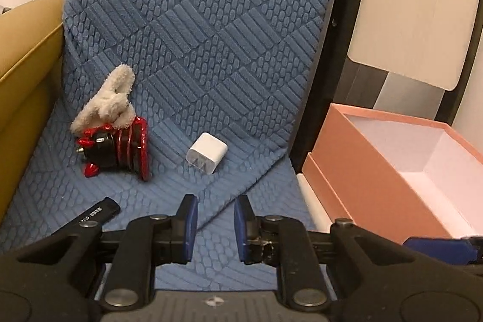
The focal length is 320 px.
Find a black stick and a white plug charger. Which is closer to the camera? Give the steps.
Black stick: pixel (97, 213), depth ≈ 32.2 cm
White plug charger: pixel (205, 155), depth ≈ 43.3 cm
Compare the depths: 32.2 < 43.3
Closer: black stick
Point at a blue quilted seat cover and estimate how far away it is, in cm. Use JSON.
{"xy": [209, 40], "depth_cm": 42.1}
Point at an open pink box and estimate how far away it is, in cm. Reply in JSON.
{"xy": [379, 197], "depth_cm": 32.8}
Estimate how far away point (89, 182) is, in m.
0.370
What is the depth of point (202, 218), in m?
0.358
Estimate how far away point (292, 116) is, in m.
0.486
